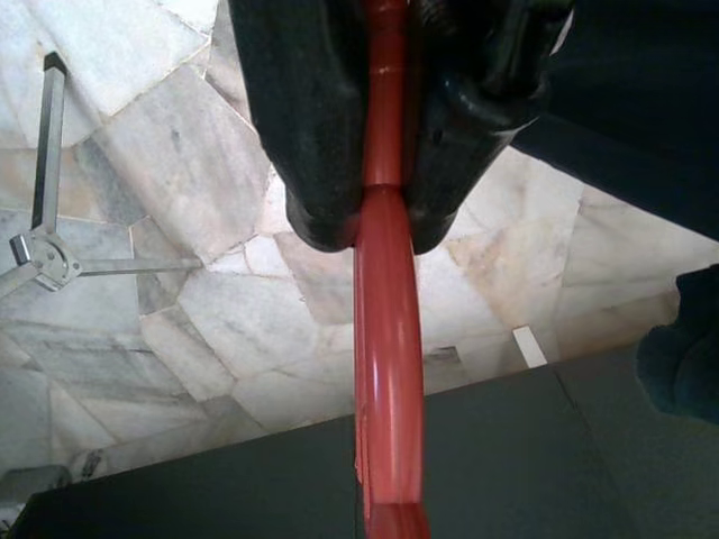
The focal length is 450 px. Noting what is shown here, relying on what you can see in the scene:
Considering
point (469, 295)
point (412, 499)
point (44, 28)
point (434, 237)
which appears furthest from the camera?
point (469, 295)

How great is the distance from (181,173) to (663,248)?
0.936 metres

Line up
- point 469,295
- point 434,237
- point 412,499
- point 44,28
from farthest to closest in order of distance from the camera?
point 469,295 → point 44,28 → point 434,237 → point 412,499

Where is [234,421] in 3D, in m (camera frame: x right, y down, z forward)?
(-0.304, 0.364, 1.103)

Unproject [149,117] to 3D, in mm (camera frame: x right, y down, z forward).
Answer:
(-352, -266, 759)

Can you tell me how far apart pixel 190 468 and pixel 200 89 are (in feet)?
2.231

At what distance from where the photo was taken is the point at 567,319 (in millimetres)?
952

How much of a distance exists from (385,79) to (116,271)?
72.5cm

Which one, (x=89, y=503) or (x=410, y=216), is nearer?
(x=410, y=216)

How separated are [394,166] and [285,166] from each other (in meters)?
0.017

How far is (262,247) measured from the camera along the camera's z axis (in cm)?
87.7

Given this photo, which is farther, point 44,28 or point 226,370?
point 226,370

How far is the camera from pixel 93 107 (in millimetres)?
750

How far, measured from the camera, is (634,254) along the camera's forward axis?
0.880m

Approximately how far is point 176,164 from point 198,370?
0.472 m

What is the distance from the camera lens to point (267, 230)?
0.860 metres

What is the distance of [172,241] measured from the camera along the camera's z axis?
87.0 centimetres

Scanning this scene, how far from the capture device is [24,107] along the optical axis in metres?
0.746

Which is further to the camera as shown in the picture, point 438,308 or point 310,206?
point 438,308

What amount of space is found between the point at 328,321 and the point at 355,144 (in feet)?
2.977

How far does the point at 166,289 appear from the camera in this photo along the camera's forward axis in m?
0.919

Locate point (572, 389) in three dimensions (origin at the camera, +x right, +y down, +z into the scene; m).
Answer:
(0.346, 0.186, 0.716)

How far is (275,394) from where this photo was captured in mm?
1058
